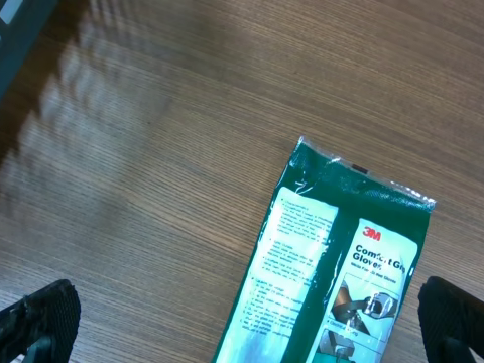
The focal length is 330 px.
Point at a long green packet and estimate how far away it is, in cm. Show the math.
Pixel: (317, 309)
Opposite edges: (254, 248), (403, 302)
Apparent size = √((403 − 254)² + (302 − 248)²) = 158 px
True size ≈ 13.0 cm
Depth = focal length × true size / apparent size = 330 × 13.0 / 158 = 27.2 cm
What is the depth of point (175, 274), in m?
0.265
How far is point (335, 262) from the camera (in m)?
0.264
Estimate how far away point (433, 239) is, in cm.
29.0
